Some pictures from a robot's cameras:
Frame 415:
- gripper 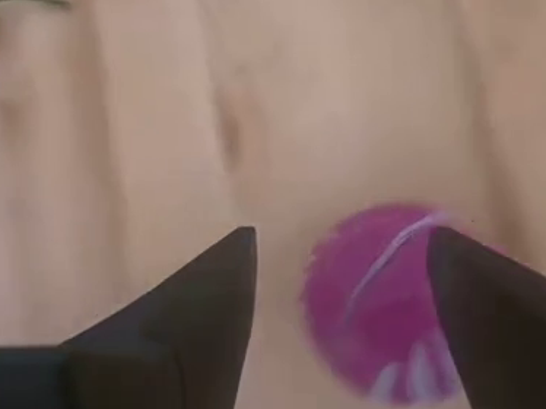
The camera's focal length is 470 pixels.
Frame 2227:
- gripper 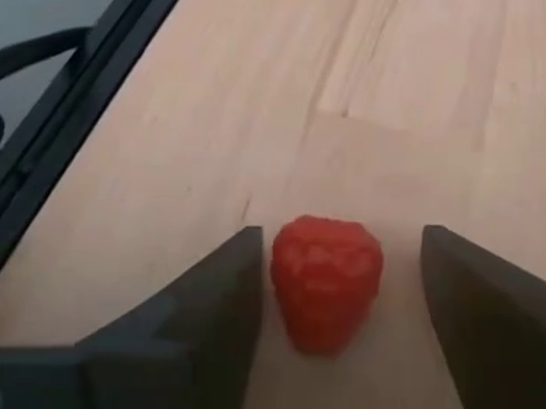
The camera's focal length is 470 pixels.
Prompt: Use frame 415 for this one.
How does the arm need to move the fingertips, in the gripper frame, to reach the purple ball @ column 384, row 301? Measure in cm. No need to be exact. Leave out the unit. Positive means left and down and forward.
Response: [-1, 3, 2]

